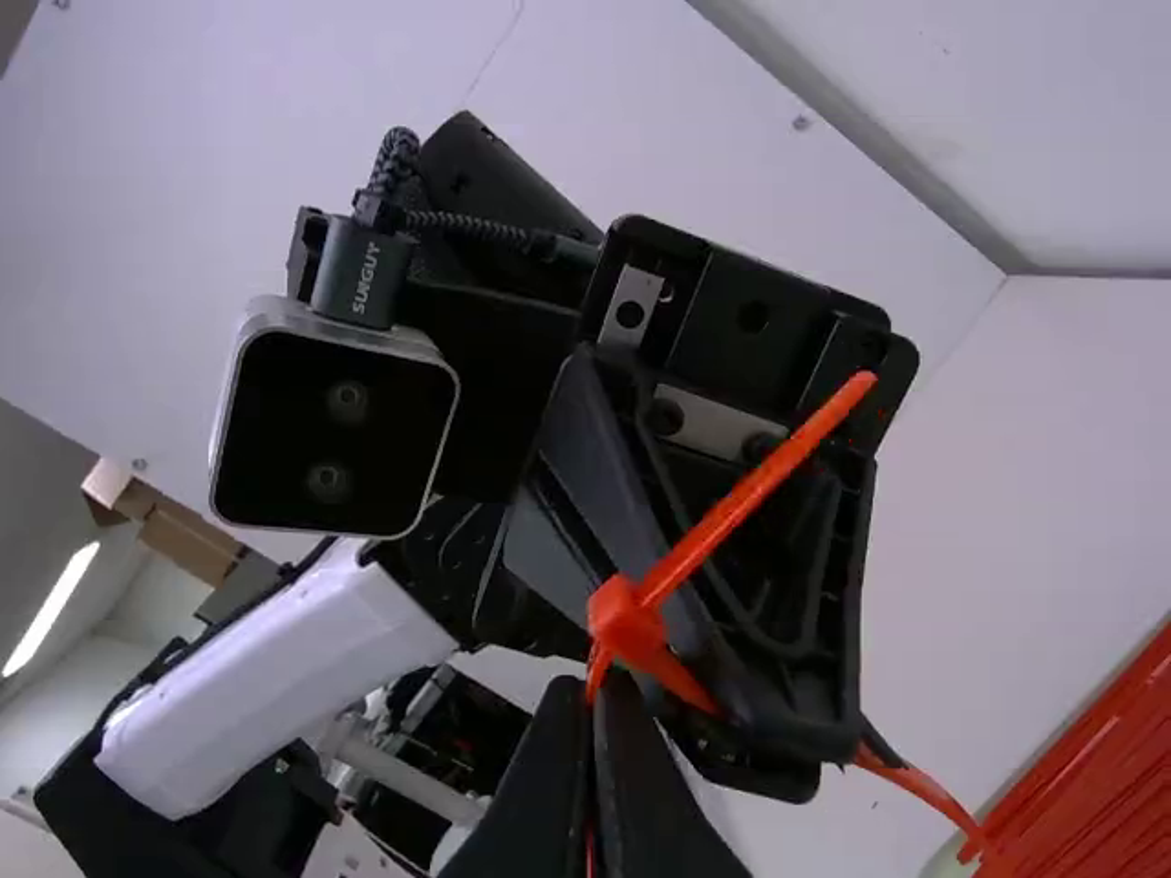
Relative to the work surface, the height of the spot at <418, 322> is 17.9 in.
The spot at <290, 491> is 17.9 in above the work surface.
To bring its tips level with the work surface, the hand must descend 15.8 in.
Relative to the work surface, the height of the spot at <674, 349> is 16.0 in.
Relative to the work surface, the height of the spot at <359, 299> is 18.3 in.
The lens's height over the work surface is 17.2 in.
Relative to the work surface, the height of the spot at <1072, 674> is 0.0 in.
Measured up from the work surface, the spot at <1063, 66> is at 8.5 in.
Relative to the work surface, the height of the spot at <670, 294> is 16.3 in.
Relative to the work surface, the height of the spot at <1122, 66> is 7.8 in.
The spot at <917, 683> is 0.0 in above the work surface.
